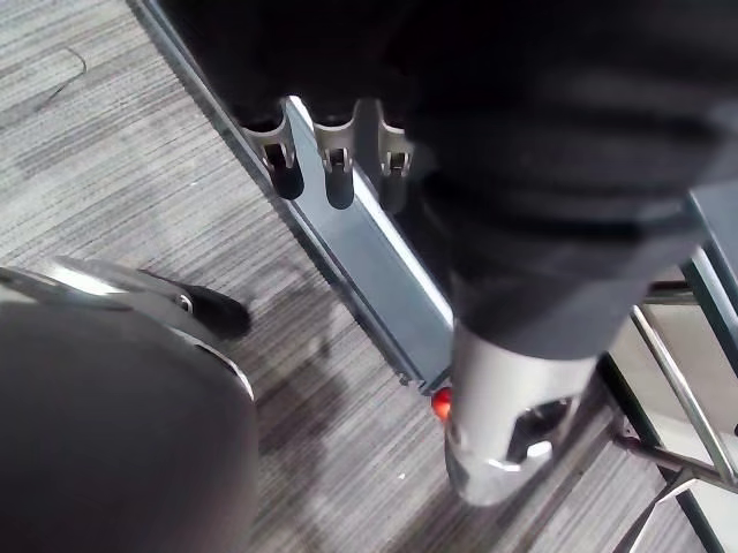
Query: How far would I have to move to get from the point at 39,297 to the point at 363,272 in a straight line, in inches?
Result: I get 13.1 inches.
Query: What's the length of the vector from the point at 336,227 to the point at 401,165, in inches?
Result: roughly 12.7 inches
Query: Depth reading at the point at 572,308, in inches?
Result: That's 2.7 inches.
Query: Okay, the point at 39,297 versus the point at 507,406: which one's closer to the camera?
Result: Should be the point at 507,406.
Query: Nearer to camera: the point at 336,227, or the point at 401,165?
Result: Going with the point at 401,165.
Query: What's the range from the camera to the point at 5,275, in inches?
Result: Looks like 7.5 inches.
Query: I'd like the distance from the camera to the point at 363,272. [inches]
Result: It's roughly 18.4 inches from the lens.
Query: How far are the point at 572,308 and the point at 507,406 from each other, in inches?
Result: Around 1.3 inches.
